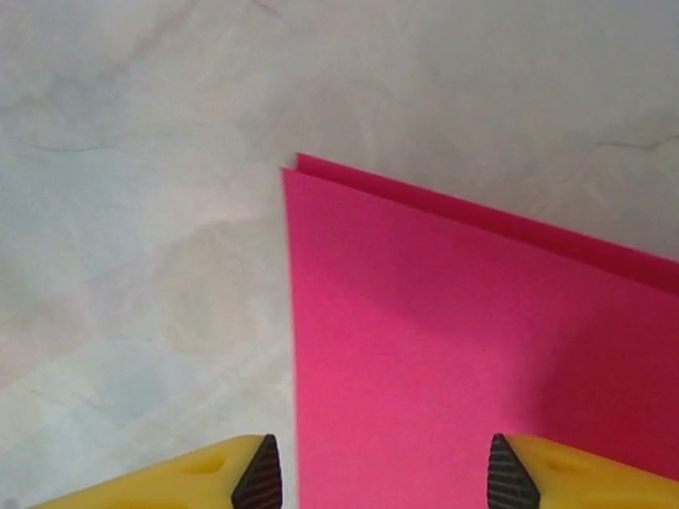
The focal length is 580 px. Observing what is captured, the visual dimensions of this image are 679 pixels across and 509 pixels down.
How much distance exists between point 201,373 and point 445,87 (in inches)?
4.26

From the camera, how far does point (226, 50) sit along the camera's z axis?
10.9 cm

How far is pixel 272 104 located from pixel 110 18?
4.7 cm

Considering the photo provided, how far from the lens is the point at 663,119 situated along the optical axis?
0.227 feet

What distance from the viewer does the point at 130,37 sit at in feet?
0.41

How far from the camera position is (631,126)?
7.2cm

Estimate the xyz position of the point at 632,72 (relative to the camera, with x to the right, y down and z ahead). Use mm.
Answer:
(37, -23, 69)

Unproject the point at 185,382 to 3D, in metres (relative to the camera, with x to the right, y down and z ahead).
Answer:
(-0.044, 0.037, 0.167)

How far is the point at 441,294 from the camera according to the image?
0.10 metres

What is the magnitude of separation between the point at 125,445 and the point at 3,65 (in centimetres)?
13.1

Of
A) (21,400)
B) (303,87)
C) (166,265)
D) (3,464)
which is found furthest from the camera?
(3,464)

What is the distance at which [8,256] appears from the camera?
20.8 cm

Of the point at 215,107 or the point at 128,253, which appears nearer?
the point at 215,107

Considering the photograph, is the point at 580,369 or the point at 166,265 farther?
the point at 166,265

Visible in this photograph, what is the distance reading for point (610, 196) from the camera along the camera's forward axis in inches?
3.02

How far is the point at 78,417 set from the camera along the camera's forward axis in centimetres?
22.7

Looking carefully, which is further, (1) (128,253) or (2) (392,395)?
(1) (128,253)

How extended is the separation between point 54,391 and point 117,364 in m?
0.06

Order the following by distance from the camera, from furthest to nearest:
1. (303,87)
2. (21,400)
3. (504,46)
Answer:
(21,400)
(303,87)
(504,46)

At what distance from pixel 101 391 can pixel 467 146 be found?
16.8cm

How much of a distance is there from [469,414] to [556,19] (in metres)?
0.07

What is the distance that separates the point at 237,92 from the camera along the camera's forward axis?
11.1 centimetres

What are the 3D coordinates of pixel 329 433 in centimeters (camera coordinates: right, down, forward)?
(-0.2, 4.2, 13.5)
